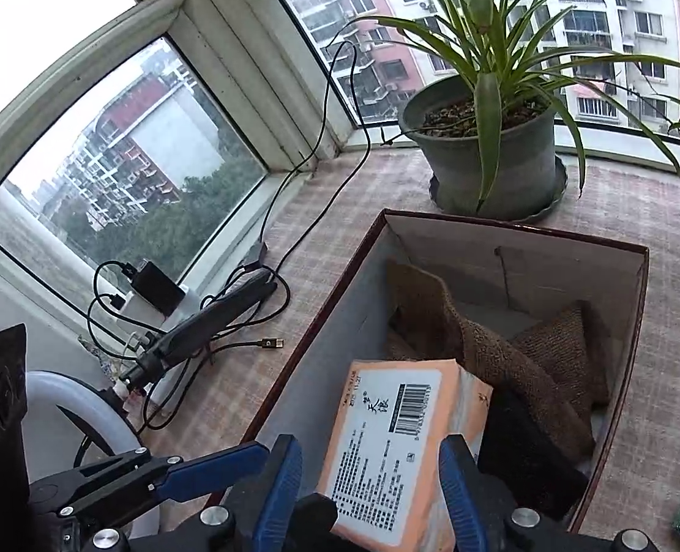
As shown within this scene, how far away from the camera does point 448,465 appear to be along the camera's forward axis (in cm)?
9.5

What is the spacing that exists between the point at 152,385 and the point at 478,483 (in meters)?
0.374

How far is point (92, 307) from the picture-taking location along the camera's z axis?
381 millimetres

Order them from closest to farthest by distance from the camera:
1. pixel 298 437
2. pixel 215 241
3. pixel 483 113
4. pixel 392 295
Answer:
pixel 483 113 < pixel 298 437 < pixel 392 295 < pixel 215 241

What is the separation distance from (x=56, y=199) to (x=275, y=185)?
1.084 ft

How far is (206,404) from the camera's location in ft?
1.253

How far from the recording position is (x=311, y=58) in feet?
1.609

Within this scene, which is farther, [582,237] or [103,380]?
[103,380]

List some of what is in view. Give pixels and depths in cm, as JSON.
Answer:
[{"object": "charger", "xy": [155, 286], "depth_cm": 41.0}, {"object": "brown knitted cloth", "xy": [496, 356], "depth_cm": 19.6}, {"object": "potted plant", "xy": [490, 161], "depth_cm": 19.7}, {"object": "orange tissue pack", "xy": [401, 460], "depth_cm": 17.2}, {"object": "open shoebox", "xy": [637, 300], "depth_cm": 15.3}]

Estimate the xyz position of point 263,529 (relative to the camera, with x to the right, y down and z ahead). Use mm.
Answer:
(-18, 54, 67)

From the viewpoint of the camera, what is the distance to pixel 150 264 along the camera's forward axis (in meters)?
0.404

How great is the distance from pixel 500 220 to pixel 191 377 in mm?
381

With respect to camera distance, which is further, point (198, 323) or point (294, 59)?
point (294, 59)

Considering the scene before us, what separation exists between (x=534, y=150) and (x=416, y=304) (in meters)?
0.169

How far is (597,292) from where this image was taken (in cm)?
20.2

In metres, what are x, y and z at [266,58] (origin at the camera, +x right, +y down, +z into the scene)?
(-0.107, -0.313, 0.469)

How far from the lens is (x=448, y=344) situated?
0.246 meters

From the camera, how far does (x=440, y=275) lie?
296mm
